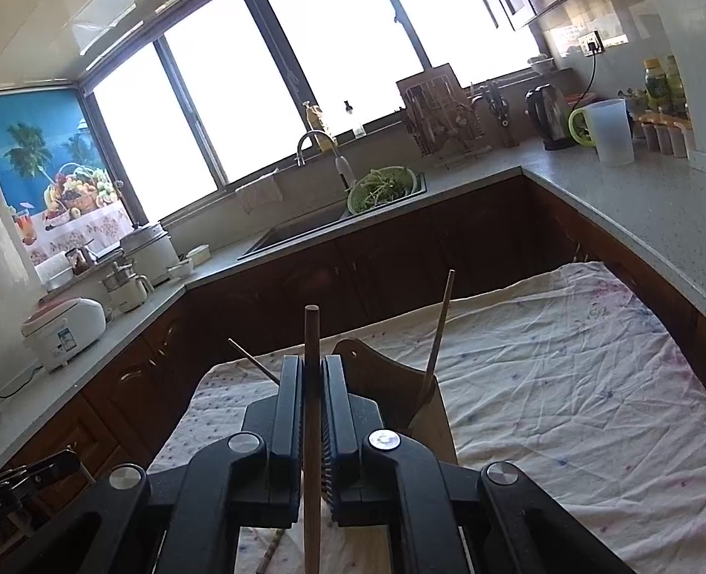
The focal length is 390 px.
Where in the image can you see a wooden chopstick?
(312, 464)

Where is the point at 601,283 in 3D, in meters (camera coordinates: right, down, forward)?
(0.366, 0.001, 0.481)

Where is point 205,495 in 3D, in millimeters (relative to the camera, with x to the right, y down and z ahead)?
(-26, 40, 61)

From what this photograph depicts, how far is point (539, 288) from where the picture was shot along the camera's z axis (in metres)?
0.546

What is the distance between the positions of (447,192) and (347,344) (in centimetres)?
99.3

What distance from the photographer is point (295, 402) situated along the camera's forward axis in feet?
0.319

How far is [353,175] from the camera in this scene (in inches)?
66.01

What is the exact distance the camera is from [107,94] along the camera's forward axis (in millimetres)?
1708

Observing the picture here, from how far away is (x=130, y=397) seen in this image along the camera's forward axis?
106.2 centimetres

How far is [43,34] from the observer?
104.8 centimetres

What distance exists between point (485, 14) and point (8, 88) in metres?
2.388

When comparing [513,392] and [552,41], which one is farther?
[552,41]

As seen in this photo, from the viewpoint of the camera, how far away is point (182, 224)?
1.982m

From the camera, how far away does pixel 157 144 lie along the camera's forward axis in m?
1.848

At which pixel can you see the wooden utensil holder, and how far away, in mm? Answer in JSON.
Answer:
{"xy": [384, 376], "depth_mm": 314}

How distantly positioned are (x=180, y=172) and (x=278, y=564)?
2.057 m

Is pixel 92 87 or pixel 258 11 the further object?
pixel 92 87

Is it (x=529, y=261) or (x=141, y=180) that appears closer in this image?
(x=529, y=261)

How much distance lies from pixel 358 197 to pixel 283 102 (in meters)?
0.678
